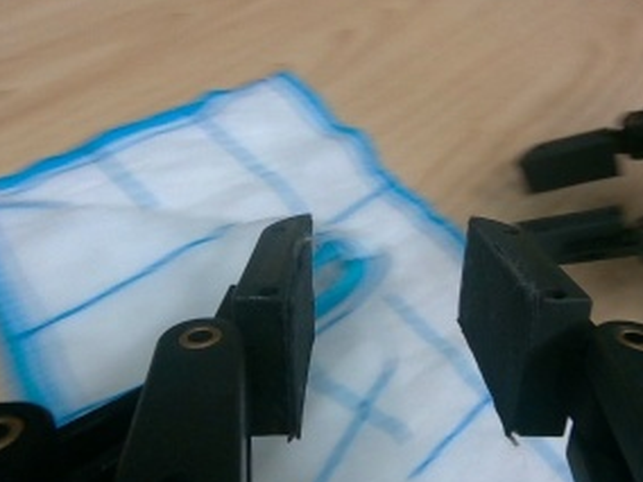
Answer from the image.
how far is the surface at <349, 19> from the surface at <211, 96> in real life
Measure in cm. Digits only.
10.6
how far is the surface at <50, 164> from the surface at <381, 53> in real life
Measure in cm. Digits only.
17.7
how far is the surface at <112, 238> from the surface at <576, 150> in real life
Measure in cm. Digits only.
19.3
